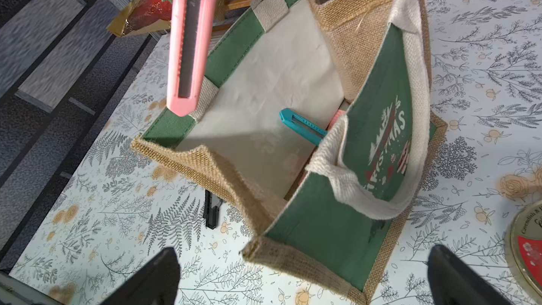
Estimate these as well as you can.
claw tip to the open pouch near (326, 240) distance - 103 millimetres
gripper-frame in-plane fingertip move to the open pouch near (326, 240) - Right by 18 millimetres, down by 75 millimetres
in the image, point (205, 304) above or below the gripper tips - Below
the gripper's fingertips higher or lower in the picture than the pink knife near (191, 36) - Lower
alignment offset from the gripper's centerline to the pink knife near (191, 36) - Left by 85 millimetres, up by 52 millimetres
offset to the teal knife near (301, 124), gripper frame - Left by 2 millimetres, down by 73 millimetres, forward by 235 millimetres
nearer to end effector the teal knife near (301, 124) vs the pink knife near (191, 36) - The pink knife
